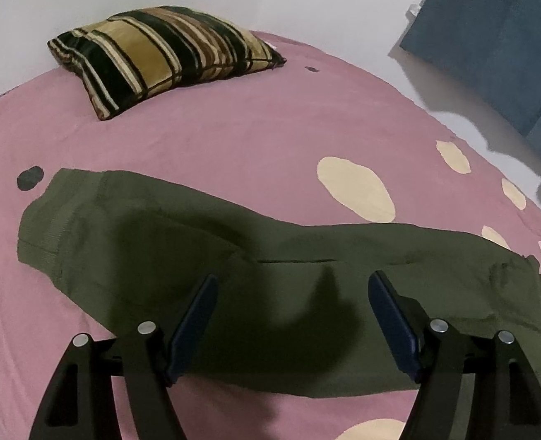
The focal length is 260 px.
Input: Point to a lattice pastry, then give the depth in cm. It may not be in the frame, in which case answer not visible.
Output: not visible
Input: Estimate the true distance between pixel [455, 106] and pixel [416, 155]. Round it.
Output: roughly 49 centimeters
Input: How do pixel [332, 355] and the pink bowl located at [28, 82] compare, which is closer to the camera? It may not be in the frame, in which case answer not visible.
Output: not visible
